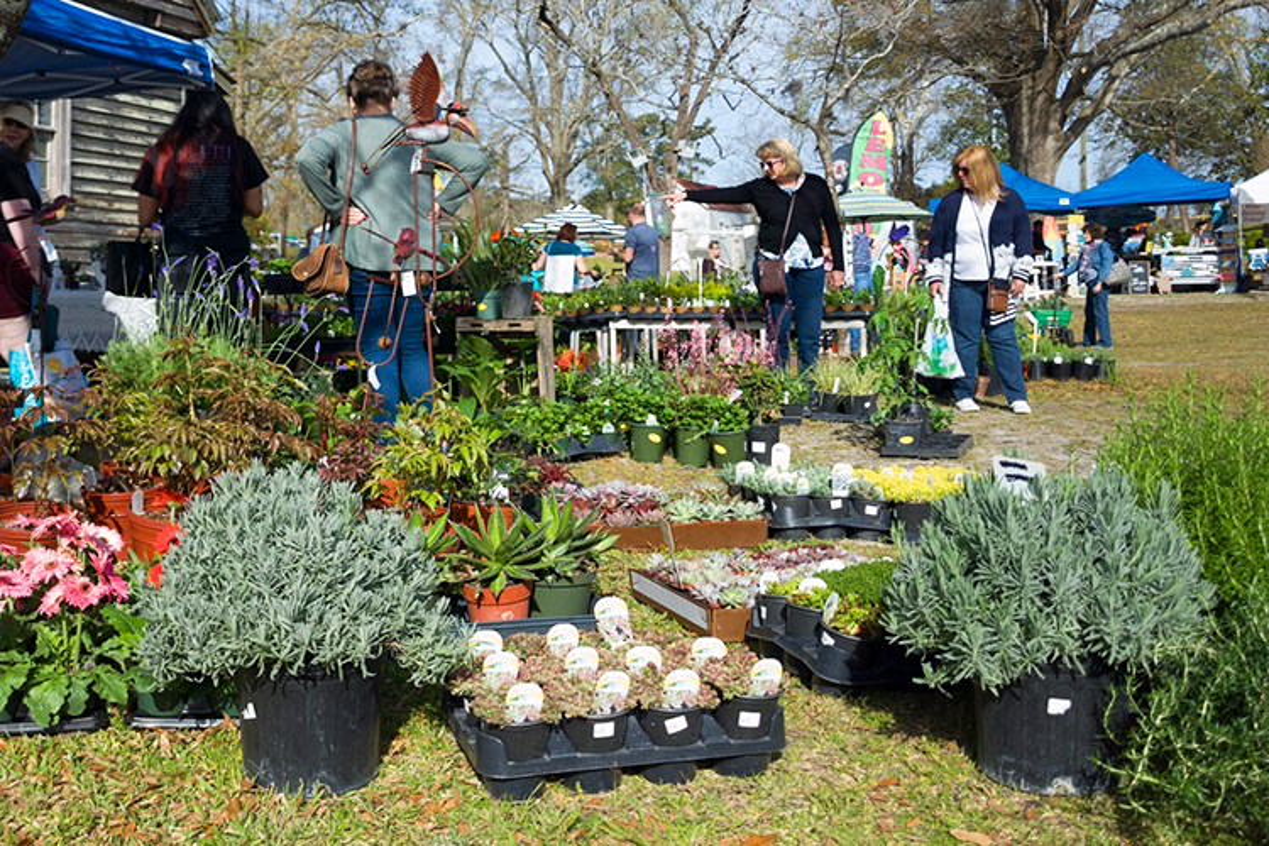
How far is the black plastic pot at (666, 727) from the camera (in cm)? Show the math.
Opposite edges: (637, 719), (703, 717)
Actual size ≈ 17.0 cm
Size in pixels = √((703 − 637)² + (719 − 717)²) = 66 px
Focal length ≈ 1160 px
Distance from the camera = focal length × actual size ÷ size in pixels = 1160 × 17.0 ÷ 66 = 298.8 cm
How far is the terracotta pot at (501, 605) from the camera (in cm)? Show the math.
Opposite edges: (463, 597), (531, 593)
Actual size ≈ 22.2 cm
Size in pixels = √((531 − 463)² + (597 − 593)²) = 68 px
Distance from the camera = focal length × actual size ÷ size in pixels = 1160 × 22.2 ÷ 68 = 378.7 cm
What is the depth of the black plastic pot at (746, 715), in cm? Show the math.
Opposite edges: (713, 712), (779, 711)
Actual size ≈ 17.4 cm
Size in pixels = √((779 − 713)² + (712 − 711)²) = 66 px
Distance from the camera = focal length × actual size ÷ size in pixels = 1160 × 17.4 ÷ 66 = 305.8 cm
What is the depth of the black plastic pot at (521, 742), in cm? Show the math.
Opposite edges: (483, 730), (551, 727)
Actual size ≈ 17.1 cm
Size in pixels = √((551 − 483)² + (730 − 727)²) = 68 px
Distance from the camera = focal length × actual size ÷ size in pixels = 1160 × 17.1 ÷ 68 = 291.7 cm
